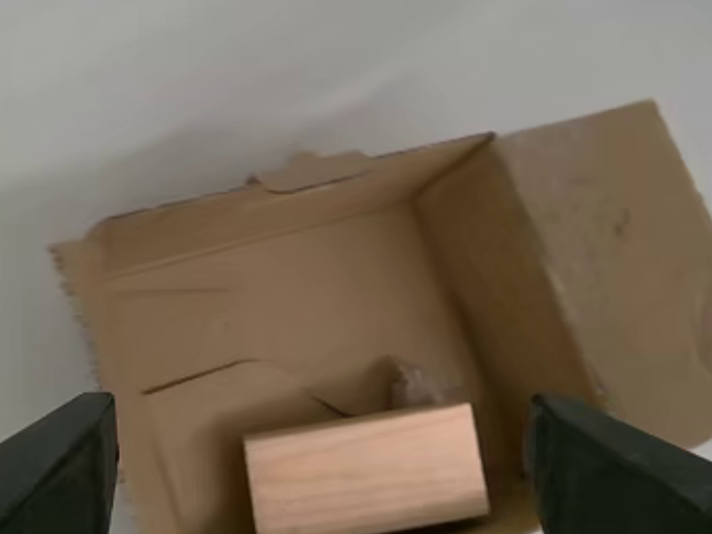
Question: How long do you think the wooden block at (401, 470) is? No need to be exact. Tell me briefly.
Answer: Estimated 121 mm.

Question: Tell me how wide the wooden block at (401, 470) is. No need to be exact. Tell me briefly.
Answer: Best guess: 60 mm.

